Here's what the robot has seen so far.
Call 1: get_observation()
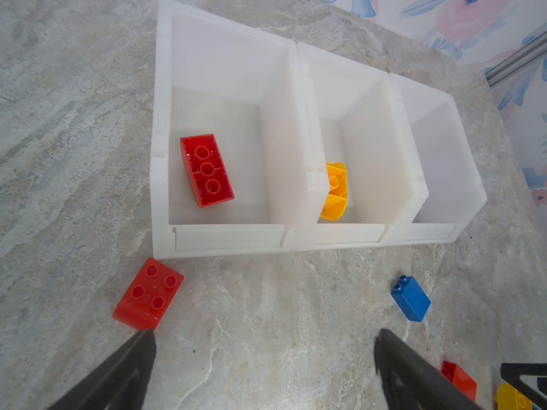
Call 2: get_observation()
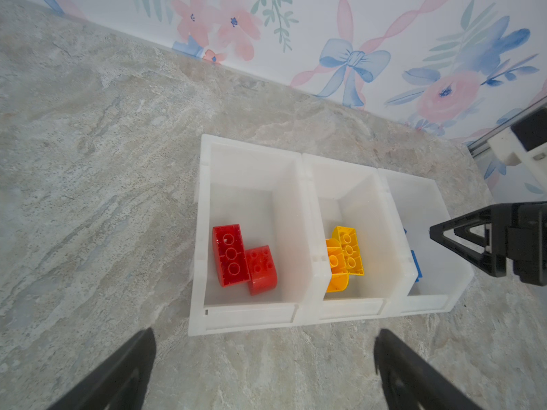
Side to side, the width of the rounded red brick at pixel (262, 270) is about 0.03 m.
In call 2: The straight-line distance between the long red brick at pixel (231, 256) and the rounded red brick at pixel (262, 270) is 0.04 m.
